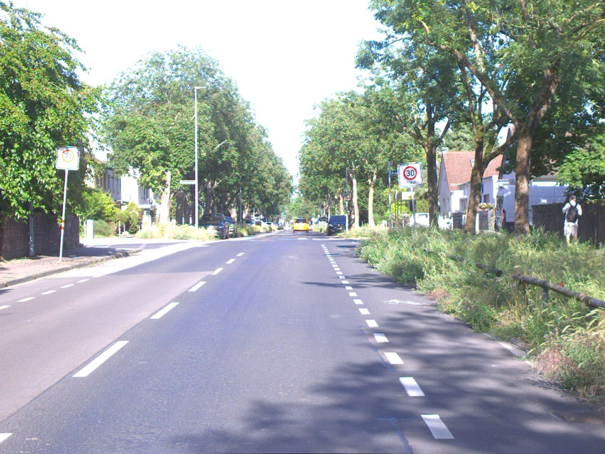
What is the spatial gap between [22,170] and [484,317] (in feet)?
78.0

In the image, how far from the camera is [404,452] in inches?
309

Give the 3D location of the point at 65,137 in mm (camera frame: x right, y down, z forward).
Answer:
(-6966, -2627, 38194)

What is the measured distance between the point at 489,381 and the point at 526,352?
2728 mm

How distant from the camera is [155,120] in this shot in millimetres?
73723

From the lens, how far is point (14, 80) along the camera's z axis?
120ft

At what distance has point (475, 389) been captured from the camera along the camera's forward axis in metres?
10.5

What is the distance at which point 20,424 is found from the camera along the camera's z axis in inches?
340

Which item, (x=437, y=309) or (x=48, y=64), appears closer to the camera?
(x=437, y=309)

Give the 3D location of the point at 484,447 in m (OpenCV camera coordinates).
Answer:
(1.14, 1.37, 8.12)

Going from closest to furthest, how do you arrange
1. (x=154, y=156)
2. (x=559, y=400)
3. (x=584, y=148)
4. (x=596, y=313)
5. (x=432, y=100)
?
(x=559, y=400), (x=596, y=313), (x=584, y=148), (x=432, y=100), (x=154, y=156)

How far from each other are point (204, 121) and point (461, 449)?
67.6 metres

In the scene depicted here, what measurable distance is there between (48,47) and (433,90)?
40.3 feet

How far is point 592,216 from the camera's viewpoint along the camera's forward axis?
43097 millimetres

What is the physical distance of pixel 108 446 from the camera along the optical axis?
26.3ft

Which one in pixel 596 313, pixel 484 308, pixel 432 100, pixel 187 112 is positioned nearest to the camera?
pixel 596 313

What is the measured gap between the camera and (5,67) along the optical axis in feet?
121

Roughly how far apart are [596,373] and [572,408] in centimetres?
54

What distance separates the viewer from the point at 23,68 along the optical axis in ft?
122

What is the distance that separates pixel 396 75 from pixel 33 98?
16298 millimetres

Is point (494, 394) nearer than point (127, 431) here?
No

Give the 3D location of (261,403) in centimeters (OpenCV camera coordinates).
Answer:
(-31, 132, 979)

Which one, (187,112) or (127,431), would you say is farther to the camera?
(187,112)
